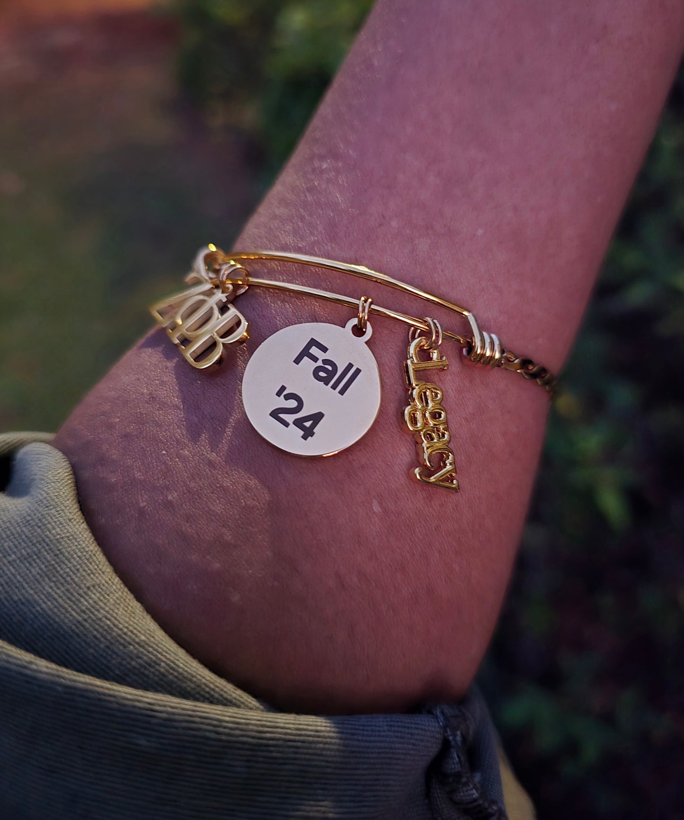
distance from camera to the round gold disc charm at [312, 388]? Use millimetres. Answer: Its depth is about 142 mm.
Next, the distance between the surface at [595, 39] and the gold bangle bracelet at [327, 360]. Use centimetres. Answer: About 6.3 cm.
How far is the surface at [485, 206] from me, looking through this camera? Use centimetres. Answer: About 14.4 cm.
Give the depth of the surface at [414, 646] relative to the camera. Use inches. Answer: It's 5.3 in away.
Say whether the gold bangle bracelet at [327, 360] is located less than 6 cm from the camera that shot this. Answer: no
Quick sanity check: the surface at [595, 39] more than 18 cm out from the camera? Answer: no
